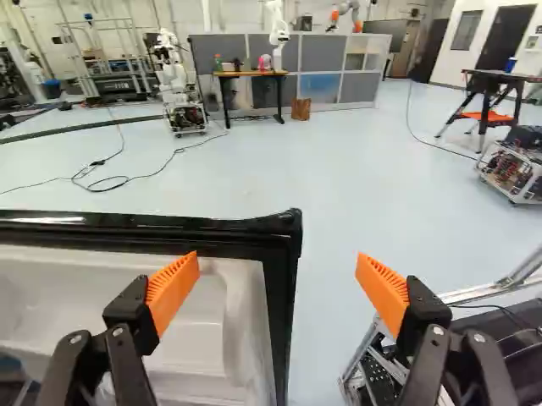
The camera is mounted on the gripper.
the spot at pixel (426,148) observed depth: 8.3 feet.
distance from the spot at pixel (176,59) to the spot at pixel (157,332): 9.7 feet.
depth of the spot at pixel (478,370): 0.3 feet.
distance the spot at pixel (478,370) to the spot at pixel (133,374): 0.5 feet.
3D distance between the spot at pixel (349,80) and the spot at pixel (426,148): 7.2 feet.
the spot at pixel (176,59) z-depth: 7.3 feet.
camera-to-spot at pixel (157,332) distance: 0.4 feet.
